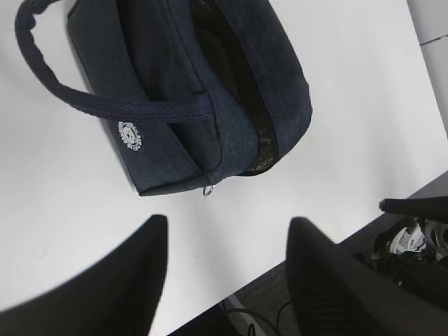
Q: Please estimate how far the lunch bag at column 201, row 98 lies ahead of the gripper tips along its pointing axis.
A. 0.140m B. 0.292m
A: A. 0.140m
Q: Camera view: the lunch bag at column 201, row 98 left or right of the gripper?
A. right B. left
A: B. left
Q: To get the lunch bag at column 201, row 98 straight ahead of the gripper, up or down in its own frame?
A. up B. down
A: A. up
